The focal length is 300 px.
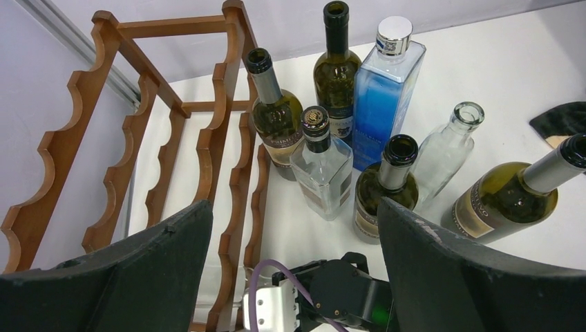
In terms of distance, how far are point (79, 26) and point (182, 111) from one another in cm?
24.5

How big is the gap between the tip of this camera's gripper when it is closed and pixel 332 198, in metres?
0.289

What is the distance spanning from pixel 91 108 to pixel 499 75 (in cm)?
73.8

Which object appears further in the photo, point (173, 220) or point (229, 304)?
point (229, 304)

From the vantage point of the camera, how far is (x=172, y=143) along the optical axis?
0.626 m

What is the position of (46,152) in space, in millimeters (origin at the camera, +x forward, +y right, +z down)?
(353, -300, -17)

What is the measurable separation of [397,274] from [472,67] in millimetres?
655

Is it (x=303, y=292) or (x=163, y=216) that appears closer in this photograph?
(x=303, y=292)

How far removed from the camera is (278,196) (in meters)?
0.572

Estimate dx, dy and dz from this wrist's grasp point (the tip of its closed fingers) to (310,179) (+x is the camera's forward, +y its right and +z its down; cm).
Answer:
(23.0, 1.8, -0.2)

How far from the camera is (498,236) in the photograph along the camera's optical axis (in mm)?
384

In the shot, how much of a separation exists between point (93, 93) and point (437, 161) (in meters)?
0.471

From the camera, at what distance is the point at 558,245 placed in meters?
0.470

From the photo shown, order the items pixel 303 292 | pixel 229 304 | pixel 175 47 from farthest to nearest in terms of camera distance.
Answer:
pixel 175 47
pixel 229 304
pixel 303 292

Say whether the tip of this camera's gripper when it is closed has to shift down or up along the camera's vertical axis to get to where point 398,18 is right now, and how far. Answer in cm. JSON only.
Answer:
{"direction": "up", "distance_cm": 16.7}

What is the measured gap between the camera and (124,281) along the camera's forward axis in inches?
2.85

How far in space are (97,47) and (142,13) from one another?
0.183 m

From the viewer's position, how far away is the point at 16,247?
1.057 ft

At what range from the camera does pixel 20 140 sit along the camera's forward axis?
0.454 m

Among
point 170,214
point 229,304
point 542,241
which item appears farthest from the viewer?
point 170,214

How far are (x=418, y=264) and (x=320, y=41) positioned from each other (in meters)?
0.666

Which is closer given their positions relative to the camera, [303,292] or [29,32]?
[303,292]

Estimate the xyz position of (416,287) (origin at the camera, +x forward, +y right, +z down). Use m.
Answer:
(0.099, 0.040, 0.040)

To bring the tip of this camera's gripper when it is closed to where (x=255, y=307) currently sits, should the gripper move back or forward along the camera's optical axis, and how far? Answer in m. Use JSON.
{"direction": "forward", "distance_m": 0.177}

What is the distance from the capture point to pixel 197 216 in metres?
0.124

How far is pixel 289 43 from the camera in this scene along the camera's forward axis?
67.8 cm

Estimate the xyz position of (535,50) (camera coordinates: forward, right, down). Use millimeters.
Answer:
(620, 499, -243)
